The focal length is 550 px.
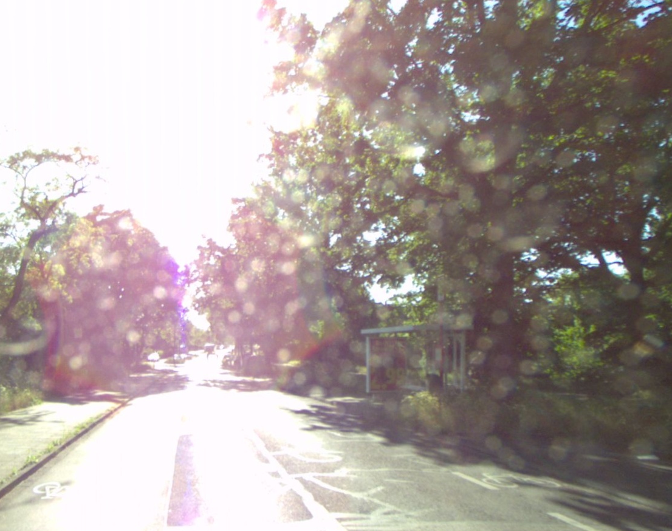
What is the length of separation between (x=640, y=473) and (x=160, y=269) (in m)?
35.7

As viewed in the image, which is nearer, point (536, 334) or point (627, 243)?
point (627, 243)

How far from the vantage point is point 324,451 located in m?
9.85

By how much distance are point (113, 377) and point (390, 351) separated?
2069cm

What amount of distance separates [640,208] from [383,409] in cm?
851

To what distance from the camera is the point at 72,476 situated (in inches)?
277

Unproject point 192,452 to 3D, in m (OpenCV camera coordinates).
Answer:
(-2.49, 3.26, 9.18)

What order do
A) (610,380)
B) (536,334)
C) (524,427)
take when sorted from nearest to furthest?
(524,427), (610,380), (536,334)

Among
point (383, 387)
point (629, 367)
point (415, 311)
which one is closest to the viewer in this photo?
point (383, 387)

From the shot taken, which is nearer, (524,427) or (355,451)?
(355,451)

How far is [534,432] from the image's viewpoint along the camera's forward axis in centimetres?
1113

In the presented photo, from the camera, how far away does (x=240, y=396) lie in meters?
22.5

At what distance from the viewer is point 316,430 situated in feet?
41.7

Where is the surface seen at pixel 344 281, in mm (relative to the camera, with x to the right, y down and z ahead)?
(118, 755, 26378)

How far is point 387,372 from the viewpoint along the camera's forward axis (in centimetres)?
1917

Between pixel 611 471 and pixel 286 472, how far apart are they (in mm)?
4756

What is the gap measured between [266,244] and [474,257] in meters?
12.8

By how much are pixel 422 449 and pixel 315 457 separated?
2.33 m

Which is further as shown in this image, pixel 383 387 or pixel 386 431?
pixel 383 387

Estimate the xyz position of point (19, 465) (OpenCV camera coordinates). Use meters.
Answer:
(-4.73, 2.95, 7.15)

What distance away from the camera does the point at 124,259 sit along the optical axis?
1517 inches

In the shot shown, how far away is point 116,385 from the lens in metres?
28.1

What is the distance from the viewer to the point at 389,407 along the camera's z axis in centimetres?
1783
